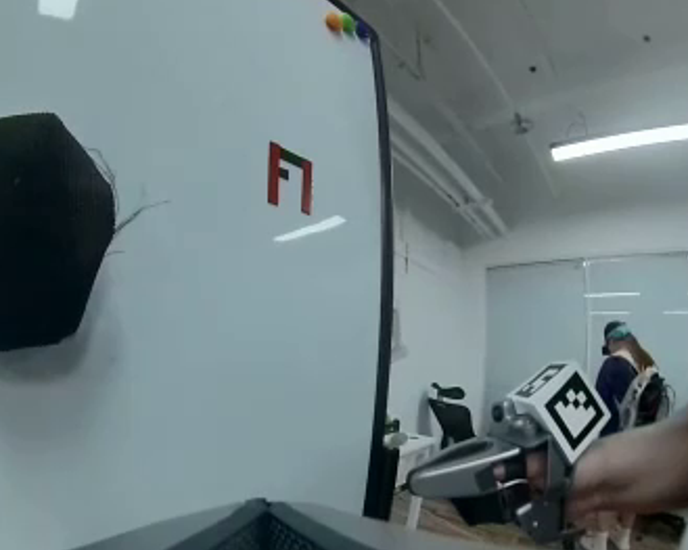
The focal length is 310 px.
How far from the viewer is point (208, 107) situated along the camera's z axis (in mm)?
224

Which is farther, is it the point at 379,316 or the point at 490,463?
the point at 379,316

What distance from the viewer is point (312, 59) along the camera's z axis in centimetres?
33.5

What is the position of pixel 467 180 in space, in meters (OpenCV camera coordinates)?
(1.038, -0.796, 2.734)

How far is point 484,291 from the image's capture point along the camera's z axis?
362.2 cm

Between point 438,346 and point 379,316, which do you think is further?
point 438,346

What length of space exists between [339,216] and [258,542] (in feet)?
0.924

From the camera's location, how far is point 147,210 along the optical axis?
0.177 metres

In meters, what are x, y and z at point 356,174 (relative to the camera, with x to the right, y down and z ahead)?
(0.015, -0.108, 0.351)

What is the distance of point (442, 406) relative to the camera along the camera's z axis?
2727 millimetres

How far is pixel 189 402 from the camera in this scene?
0.574 ft

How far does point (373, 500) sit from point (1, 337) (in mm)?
368

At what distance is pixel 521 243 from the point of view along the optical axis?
136.99 inches

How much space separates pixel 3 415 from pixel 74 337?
0.060 m

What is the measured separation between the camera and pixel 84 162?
0.397 feet

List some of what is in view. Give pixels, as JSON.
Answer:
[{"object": "person", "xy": [622, 364]}]

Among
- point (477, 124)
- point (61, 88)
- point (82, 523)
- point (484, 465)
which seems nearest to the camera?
point (82, 523)

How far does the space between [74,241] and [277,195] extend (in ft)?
0.555
